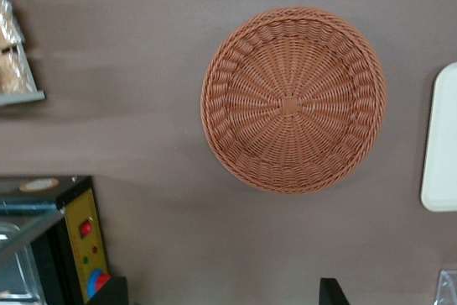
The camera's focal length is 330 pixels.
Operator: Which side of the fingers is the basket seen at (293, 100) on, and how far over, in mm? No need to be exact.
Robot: 88mm right.
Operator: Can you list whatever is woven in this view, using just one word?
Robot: Basket
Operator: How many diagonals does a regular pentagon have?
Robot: Five diagonals
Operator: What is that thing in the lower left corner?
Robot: It looks like a black machine or appliance with a yellow panel that has a red switch and a red and blue knob.
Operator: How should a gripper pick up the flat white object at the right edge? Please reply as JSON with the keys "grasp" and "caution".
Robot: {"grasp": "pinch it by one edge", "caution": "bring the camera over it first, since only part of it is in view"}
